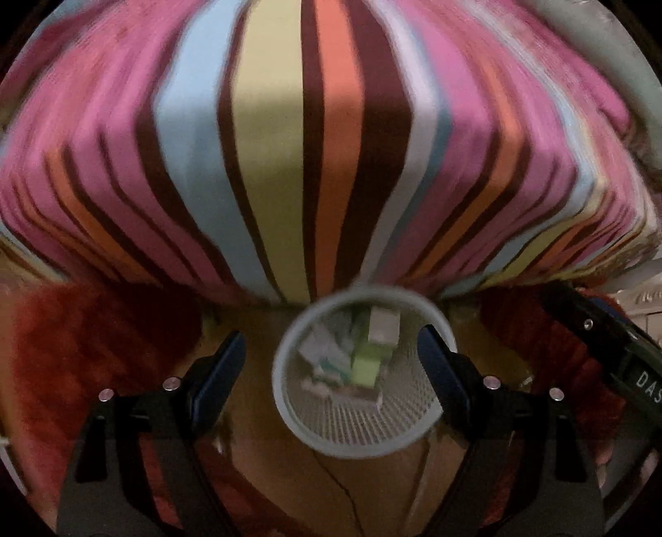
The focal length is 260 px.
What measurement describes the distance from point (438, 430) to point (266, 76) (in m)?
0.703

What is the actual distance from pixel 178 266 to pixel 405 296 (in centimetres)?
25.4

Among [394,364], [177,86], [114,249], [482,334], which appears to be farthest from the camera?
[482,334]

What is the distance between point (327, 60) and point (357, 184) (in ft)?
0.213

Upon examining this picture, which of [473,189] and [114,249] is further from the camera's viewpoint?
[114,249]

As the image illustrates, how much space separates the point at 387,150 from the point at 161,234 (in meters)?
0.149

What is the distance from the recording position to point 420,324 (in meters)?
0.361

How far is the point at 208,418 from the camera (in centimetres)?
6.7

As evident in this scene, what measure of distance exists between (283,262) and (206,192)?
0.319 ft

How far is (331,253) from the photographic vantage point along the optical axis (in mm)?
192

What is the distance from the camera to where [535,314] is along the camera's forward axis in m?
0.298

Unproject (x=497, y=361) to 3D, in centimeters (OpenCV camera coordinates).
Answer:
(45.9, 25.9, 56.4)

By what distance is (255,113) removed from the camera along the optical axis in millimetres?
87

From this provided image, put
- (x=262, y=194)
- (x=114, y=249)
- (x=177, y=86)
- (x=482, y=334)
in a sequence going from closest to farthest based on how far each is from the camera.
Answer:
1. (x=177, y=86)
2. (x=262, y=194)
3. (x=114, y=249)
4. (x=482, y=334)

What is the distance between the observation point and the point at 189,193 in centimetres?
11.5

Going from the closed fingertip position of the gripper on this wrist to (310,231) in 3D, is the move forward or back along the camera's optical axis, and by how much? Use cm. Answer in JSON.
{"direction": "forward", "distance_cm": 3.1}

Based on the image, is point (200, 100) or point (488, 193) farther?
point (488, 193)

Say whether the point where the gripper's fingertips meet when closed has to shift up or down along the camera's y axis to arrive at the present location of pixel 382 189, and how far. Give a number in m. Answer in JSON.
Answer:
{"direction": "up", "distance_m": 0.076}

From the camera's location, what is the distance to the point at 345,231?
0.165m

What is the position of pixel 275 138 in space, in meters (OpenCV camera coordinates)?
(-0.024, -0.055, 0.097)

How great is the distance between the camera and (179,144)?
0.295ft

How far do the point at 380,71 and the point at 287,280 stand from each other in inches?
7.70

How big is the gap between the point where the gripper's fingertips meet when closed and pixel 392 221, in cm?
7.9

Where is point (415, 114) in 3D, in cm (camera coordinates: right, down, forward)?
(3.7, -6.8, 9.3)

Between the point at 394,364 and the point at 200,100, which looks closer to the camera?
the point at 200,100

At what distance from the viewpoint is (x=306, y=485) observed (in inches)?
17.47

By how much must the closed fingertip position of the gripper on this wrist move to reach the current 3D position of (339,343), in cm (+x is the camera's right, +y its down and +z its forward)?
(1.5, 10.2, 31.8)
